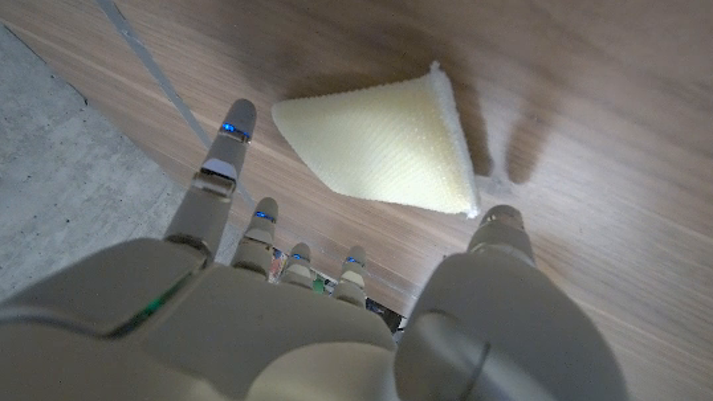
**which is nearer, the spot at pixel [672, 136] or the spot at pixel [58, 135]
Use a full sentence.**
Of the spot at pixel [672, 136] and the spot at pixel [58, 135], the lower depth value goes to the spot at pixel [672, 136].

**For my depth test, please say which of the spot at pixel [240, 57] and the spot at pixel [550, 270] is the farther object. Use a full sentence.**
Between the spot at pixel [240, 57] and the spot at pixel [550, 270], the greater distance from the camera belongs to the spot at pixel [550, 270].

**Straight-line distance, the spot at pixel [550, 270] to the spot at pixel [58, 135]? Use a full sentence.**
distance from the spot at pixel [550, 270] to the spot at pixel [58, 135] is roughly 562 mm

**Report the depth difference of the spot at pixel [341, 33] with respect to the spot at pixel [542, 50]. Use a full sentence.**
The range offset of the spot at pixel [341, 33] beyond the spot at pixel [542, 50] is 29 mm.

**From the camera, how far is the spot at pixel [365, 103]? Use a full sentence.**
The spot at pixel [365, 103] has a depth from the camera of 127 mm.

